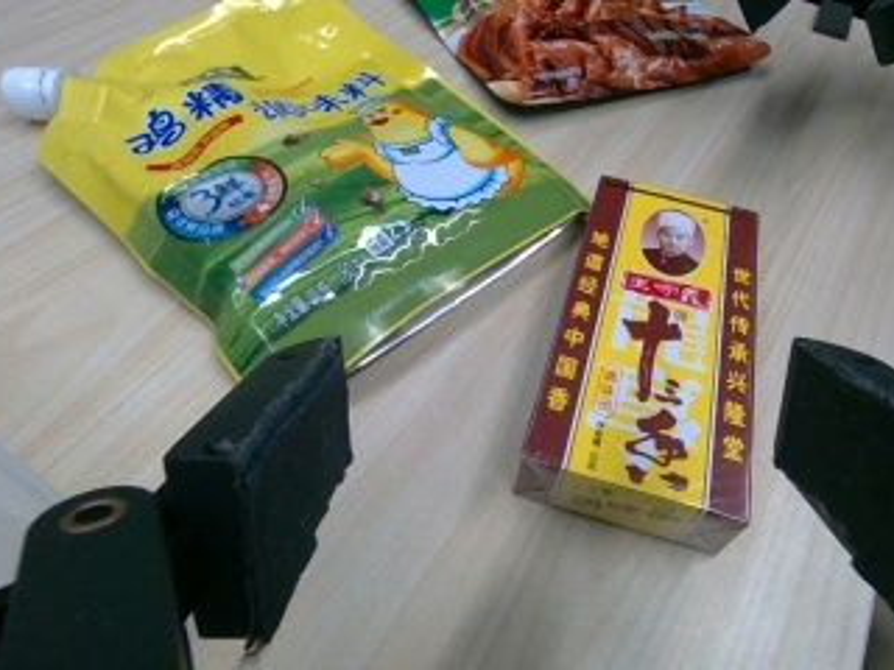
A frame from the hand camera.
Q1. Tell me how far into the scene the seasoning box near x=641, y=431 sits, measured from the camera. Reply in plain English.
A1. The image puts the seasoning box near x=641, y=431 at a depth of 15.9 cm.

Q2. Is the breadth of the seasoning box near x=641, y=431 smaller than 4 cm?
A2. No.

Q3. What's the distance from my viewpoint to the packet near x=311, y=188? Reply in plain English.
A3. The depth of the packet near x=311, y=188 is 20.4 cm.

